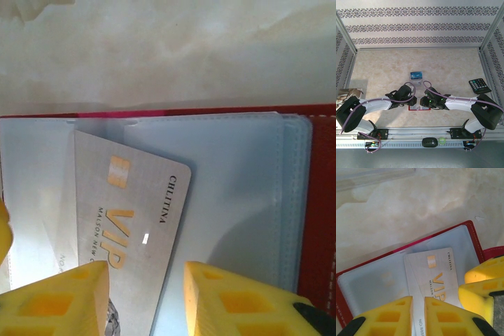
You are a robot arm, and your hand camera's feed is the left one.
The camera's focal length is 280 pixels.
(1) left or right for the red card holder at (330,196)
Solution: Right, that's it.
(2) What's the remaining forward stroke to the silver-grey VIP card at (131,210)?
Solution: 1.8 cm from the fingertips.
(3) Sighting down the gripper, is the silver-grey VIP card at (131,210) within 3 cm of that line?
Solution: Yep.
